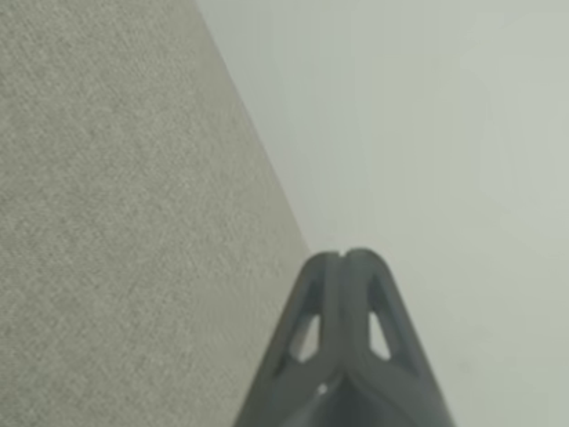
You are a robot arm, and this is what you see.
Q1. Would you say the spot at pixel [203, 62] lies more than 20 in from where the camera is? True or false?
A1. False

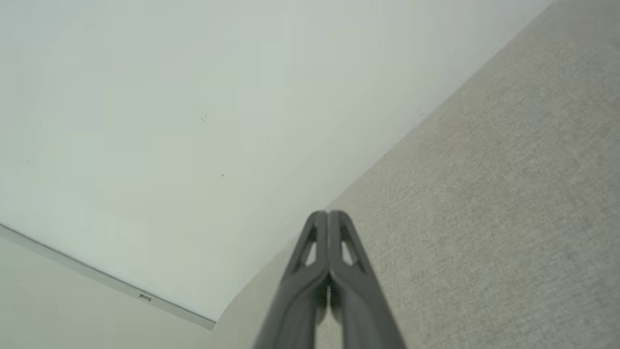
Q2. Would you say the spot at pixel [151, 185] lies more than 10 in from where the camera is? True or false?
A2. True

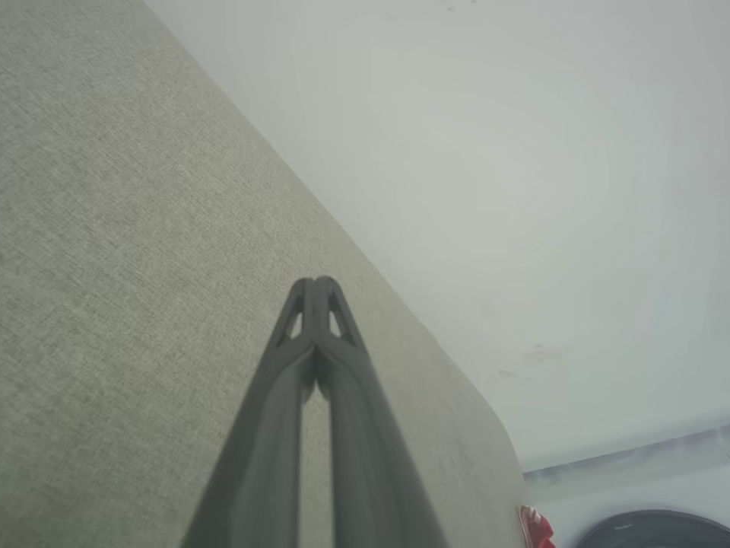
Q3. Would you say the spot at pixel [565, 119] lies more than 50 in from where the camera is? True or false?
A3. False

